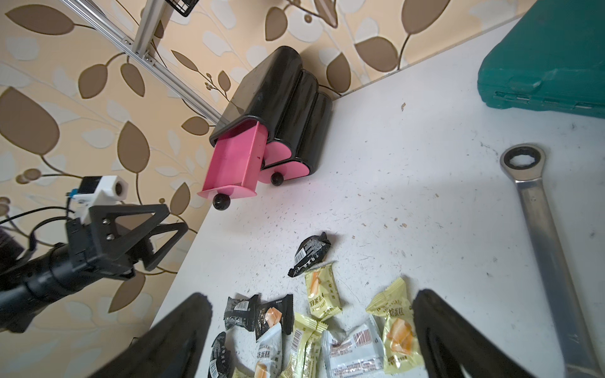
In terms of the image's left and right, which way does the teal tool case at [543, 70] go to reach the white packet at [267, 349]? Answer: Left
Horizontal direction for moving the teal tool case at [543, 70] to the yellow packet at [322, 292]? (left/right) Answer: Left
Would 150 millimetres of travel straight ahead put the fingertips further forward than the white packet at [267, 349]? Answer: Yes
